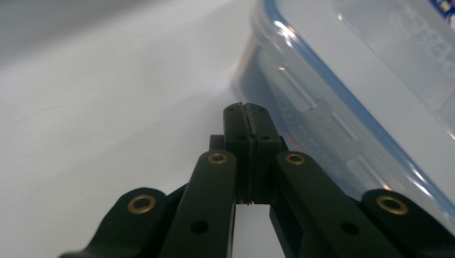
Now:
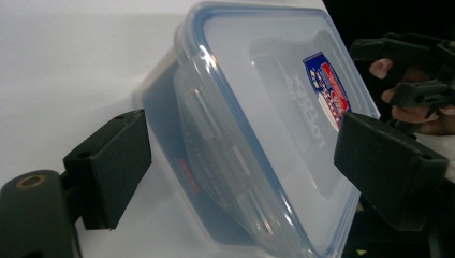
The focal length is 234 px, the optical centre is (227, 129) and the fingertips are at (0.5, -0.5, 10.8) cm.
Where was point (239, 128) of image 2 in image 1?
[335, 94]
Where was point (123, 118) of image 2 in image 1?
[235, 110]
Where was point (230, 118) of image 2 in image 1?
[322, 86]
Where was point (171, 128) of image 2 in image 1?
[271, 105]
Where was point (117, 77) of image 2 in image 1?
[215, 72]
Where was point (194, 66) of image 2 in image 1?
[274, 44]
